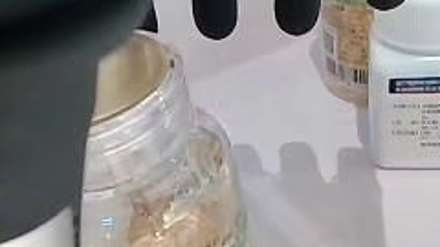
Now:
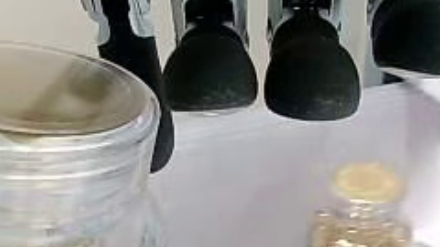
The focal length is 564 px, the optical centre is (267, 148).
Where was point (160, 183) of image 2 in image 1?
out of view
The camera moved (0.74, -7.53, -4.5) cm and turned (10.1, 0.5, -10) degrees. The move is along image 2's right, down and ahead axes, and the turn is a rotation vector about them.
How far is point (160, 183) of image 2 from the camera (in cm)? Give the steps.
Same point in image 1: out of view, so can't triangulate
Estimated depth ≈ 28.9 cm
